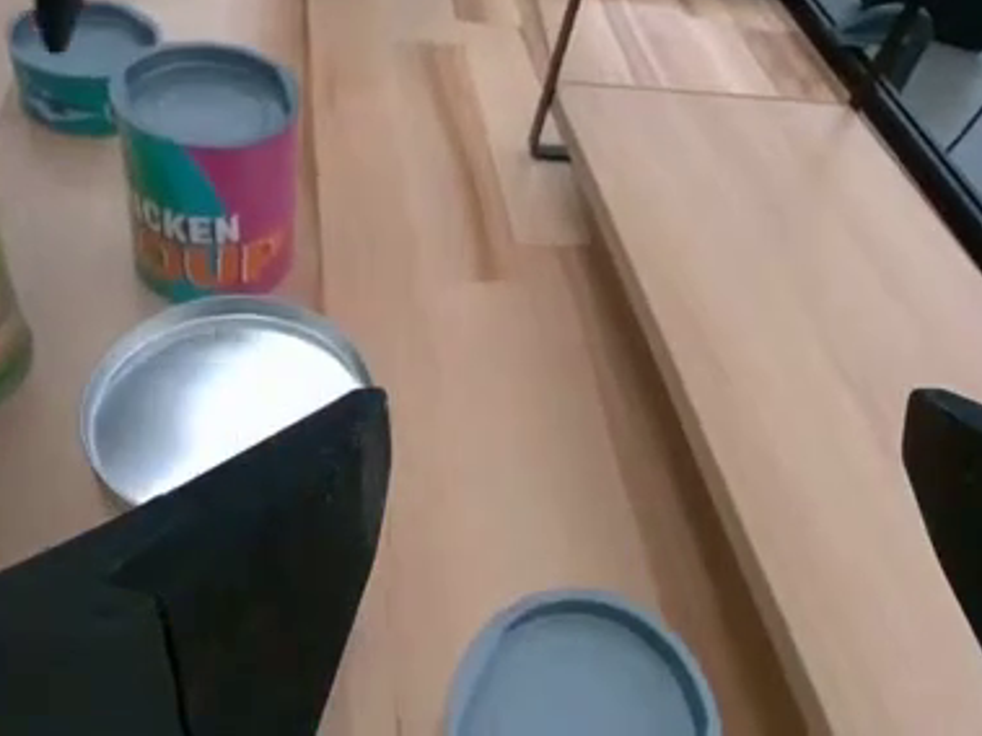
The lateral correction needed for the blue-grey-topped can at (66, 76) is to the left.
The approach depth from the fingertips to the blue-grey-topped can at (66, 76) is about 28 cm.
